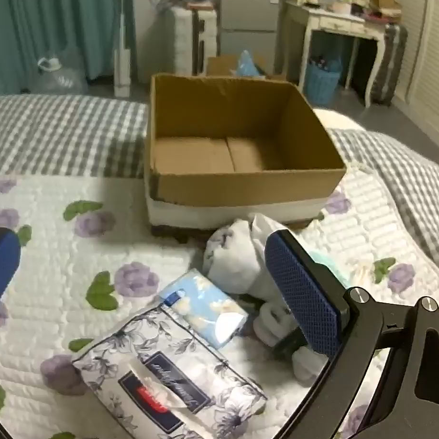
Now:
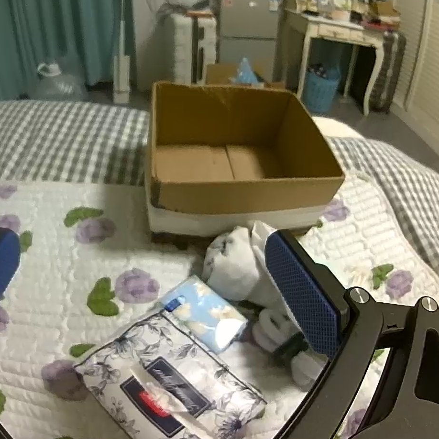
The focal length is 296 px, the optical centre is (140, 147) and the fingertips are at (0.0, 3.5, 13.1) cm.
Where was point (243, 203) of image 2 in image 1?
[243, 195]
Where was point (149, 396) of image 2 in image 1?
[148, 391]
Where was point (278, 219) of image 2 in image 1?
[279, 212]
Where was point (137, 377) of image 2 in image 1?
[135, 372]
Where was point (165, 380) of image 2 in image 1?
[163, 376]
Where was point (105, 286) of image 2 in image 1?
[105, 280]
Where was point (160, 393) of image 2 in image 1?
[159, 388]
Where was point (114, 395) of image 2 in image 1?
[112, 390]
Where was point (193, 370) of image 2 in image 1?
[192, 365]
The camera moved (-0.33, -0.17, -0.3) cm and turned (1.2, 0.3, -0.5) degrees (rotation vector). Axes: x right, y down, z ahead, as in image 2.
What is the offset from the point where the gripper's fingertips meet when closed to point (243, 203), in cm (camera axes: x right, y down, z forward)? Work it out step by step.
Match in image 1: (243, 195)
Lens distortion: small
Without the rotation = (243, 195) rotated by (-1.2, -0.3, 0.5) degrees = (241, 202)
Parallax in x = 241 - 243 = -2 px, too small to triangulate
Estimated depth ~ 28.0 cm
Right of the camera ~ 10.2 cm
Down from the camera ~ 5.6 cm
From the fingertips = (right, down, depth) - fingertips = (10.2, 5.6, 28.0) - (0.0, 3.5, 13.1) = (10.2, 2.1, 14.9) cm
Between the fingers? no
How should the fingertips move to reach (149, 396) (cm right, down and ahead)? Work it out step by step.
Match in image 1: (148, 391)
Lens distortion: too large to triangulate
Estimated depth ~ 13.7 cm
Right of the camera ~ 0.6 cm
Down from the camera ~ 15.7 cm
From the fingertips = (right, down, depth) - fingertips = (0.6, 15.7, 13.7) - (0.0, 3.5, 13.1) = (0.6, 12.2, 0.6) cm
Between the fingers? no
